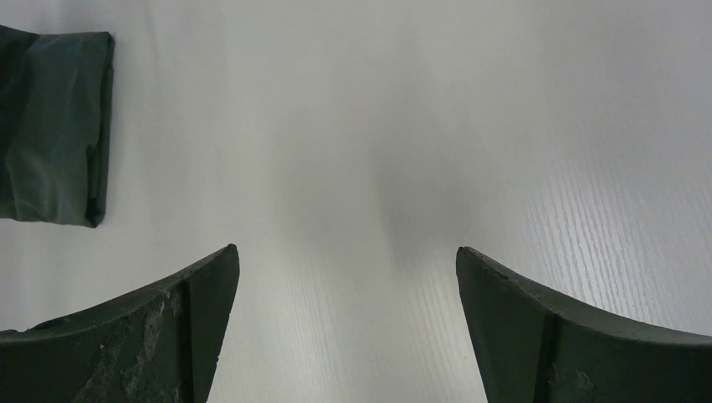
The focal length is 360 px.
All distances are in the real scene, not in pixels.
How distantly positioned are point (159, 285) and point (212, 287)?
0.070 ft

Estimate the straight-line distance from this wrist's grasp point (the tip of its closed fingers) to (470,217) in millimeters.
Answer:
129

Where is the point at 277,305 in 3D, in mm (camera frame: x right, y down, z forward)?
(-66, 84, 301)

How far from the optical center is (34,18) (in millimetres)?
433

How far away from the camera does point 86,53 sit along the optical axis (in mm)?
373

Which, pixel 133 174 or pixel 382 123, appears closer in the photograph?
pixel 382 123

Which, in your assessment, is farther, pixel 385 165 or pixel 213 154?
pixel 213 154

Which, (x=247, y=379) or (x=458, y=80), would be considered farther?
(x=247, y=379)

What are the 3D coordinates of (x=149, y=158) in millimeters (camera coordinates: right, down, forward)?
(-206, -45, 359)

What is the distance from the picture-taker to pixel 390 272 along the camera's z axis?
0.877 feet

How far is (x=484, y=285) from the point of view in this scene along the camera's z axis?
119 millimetres

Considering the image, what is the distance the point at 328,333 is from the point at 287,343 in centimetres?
3.9

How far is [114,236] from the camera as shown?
373mm

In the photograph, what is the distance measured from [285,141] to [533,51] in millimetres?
193

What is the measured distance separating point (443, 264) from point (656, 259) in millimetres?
123

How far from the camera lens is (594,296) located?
22.0 cm

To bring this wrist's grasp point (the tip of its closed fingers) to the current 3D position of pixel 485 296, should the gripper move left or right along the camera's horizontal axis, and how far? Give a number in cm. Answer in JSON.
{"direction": "right", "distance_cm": 4.6}

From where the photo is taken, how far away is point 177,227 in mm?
342

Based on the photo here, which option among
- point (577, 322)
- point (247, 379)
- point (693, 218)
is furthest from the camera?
point (247, 379)

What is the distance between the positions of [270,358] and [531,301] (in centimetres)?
26.4

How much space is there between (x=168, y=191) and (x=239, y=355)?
16.9 centimetres

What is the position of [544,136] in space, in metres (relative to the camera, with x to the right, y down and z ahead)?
(0.122, -0.044, 0.233)

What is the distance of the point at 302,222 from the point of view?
0.29m

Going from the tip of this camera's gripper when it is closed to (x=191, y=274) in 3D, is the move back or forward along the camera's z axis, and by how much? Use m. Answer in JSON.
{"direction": "back", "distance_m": 0.041}

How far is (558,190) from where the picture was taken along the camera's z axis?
229mm

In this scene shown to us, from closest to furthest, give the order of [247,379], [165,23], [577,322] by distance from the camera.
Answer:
[577,322], [247,379], [165,23]

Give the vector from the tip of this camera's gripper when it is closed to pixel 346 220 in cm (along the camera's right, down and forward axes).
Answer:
(-0.4, -0.8, 13.2)
